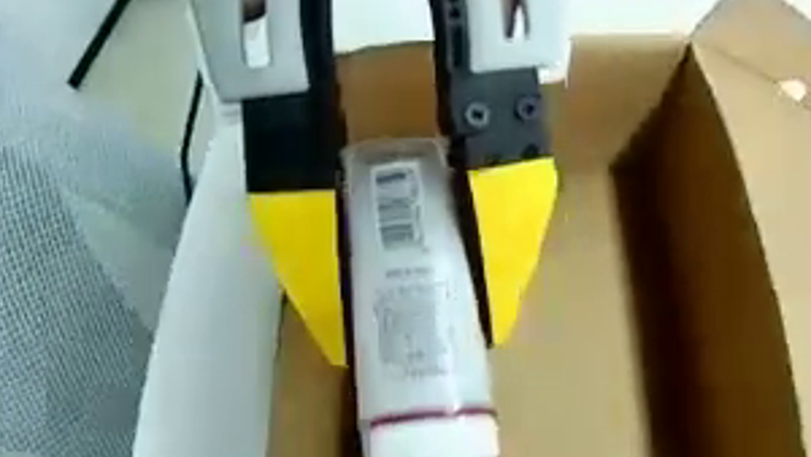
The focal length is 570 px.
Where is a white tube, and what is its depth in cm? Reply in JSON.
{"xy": [420, 358], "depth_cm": 12.0}
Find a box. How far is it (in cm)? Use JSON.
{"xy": [750, 352], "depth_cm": 17.0}
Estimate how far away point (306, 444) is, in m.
0.158
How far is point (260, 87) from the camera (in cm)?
11.7
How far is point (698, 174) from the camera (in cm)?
21.3
